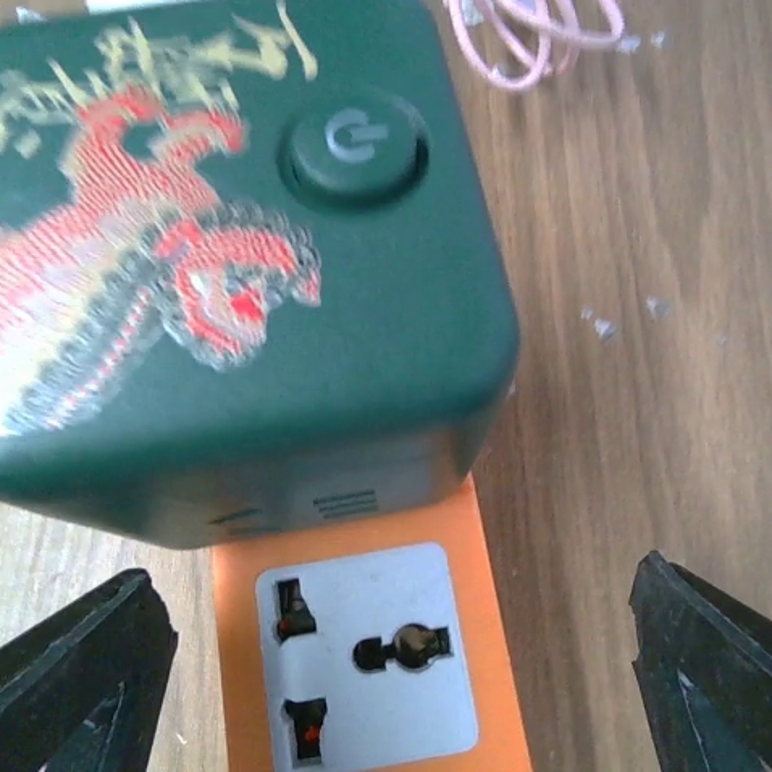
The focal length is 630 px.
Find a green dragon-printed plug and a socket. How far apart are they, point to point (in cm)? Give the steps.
Green dragon-printed plug: pixel (225, 310), depth ≈ 5.8 cm
Socket: pixel (398, 700), depth ≈ 10.2 cm
Gap across the image ≈ 6.0 cm
Depth gap = 10.2 − 5.8 = 4.4 cm
Total distance = √(gap across the image² + depth gap²) = √(6.0² + 4.4²) = 7.4 cm
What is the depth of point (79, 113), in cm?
6.6
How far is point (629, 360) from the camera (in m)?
0.154
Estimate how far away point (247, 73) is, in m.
0.067
